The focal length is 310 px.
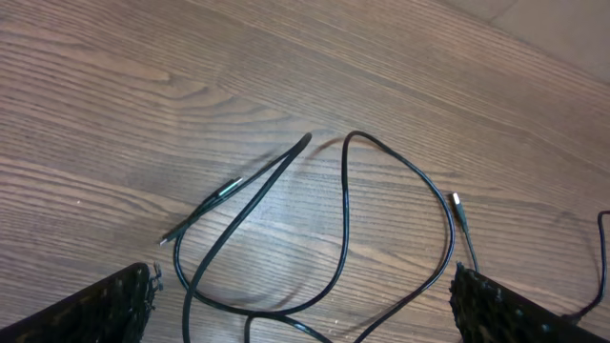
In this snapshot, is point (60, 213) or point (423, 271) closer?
point (60, 213)

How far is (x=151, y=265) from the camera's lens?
0.932 feet

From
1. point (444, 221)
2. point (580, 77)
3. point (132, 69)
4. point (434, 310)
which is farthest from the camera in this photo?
point (580, 77)

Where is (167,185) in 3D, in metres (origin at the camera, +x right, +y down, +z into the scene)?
(-0.135, 0.013, 0.300)

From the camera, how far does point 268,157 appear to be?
1.099 feet

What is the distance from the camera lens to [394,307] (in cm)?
34.7

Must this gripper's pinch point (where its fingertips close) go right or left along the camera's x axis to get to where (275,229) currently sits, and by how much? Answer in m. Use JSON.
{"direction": "left", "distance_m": 0.030}

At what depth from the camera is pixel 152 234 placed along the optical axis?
0.948ft

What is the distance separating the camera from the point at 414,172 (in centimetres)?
38.7

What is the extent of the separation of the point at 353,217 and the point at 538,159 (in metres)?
0.320

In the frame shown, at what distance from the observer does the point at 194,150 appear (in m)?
0.314

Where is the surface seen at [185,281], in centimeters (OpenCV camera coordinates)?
(-11.3, 10.3, 28.9)

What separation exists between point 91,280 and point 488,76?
21.62 inches

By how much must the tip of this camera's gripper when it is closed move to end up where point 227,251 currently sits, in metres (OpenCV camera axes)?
(-0.077, 0.044, 0.210)

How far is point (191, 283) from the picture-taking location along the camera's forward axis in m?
0.288

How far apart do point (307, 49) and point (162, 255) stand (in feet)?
0.912

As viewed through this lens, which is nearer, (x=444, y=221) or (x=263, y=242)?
(x=263, y=242)

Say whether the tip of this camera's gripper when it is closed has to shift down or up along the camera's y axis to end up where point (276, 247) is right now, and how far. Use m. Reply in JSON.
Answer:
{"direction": "down", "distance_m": 0.044}

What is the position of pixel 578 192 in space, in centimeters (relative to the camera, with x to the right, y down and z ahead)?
(41.6, 3.2, 46.9)

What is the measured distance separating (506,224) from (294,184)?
0.300 meters

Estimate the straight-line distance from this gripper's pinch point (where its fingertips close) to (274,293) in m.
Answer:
0.236

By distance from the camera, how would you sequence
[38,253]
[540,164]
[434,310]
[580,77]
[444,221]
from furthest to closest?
[580,77] → [540,164] → [444,221] → [434,310] → [38,253]

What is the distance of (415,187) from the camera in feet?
1.258

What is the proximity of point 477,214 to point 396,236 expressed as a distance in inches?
5.00

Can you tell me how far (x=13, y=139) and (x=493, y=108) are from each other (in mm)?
563

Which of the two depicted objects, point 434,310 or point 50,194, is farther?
point 434,310

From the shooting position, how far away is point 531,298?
16.01 inches
